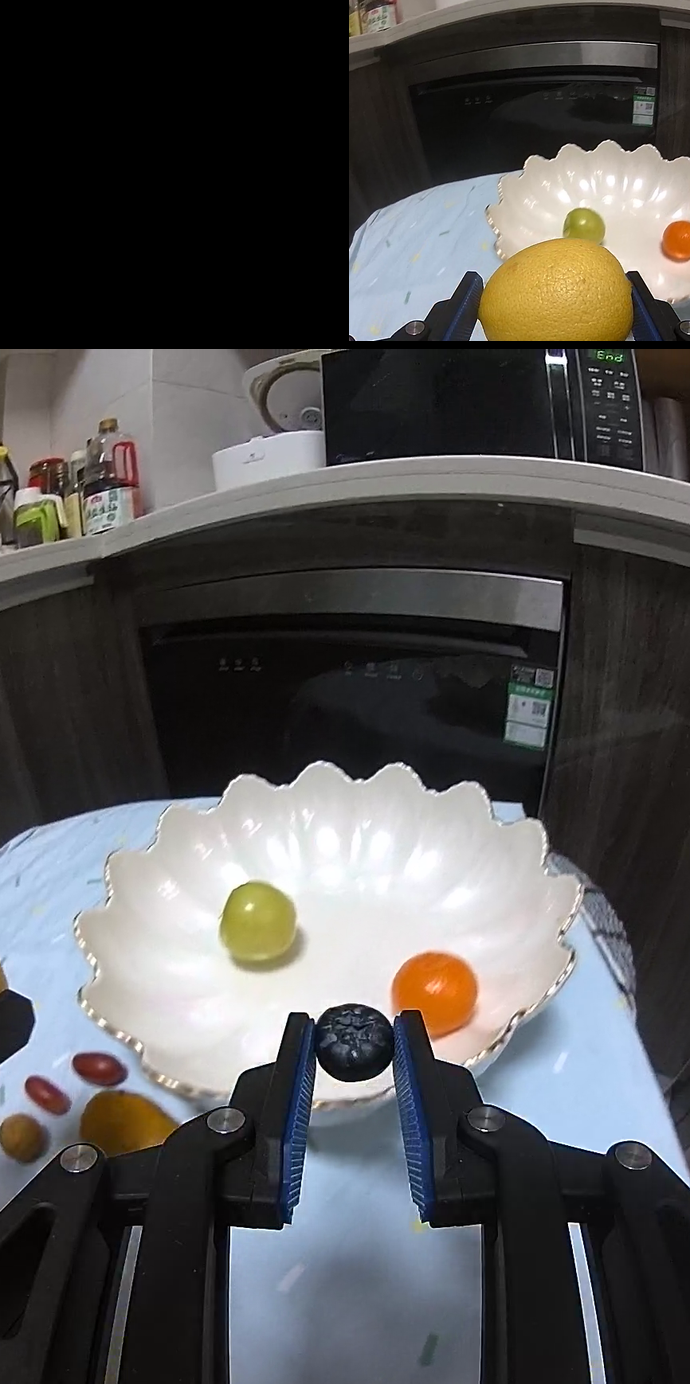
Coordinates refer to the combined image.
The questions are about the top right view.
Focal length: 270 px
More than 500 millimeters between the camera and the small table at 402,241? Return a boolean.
False

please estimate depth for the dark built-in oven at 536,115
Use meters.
0.578 meters.

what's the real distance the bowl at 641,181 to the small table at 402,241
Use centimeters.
35.6 centimeters.

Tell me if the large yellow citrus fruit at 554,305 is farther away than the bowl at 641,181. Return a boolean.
False

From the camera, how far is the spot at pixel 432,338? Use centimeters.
6.4 centimeters.

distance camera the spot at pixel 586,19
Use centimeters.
44.5 centimeters.

